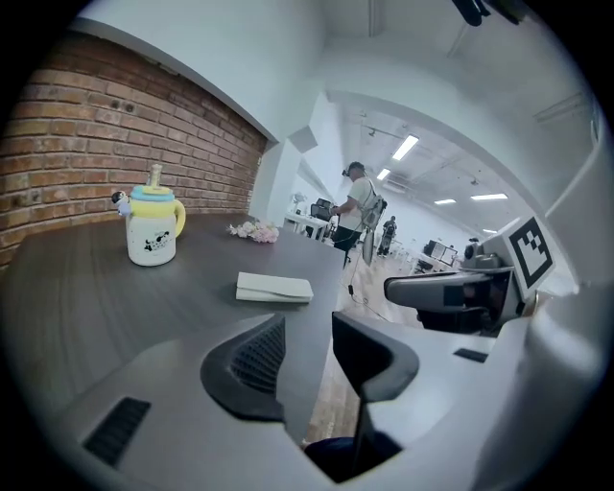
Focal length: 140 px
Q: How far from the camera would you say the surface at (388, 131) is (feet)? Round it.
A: 8
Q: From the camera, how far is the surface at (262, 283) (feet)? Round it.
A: 1
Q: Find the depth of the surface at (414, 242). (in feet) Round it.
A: 15
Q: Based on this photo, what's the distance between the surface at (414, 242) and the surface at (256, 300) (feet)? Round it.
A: 20
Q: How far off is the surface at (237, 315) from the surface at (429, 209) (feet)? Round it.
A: 21
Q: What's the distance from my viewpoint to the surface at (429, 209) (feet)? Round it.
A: 14
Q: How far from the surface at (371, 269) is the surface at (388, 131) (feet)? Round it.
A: 11
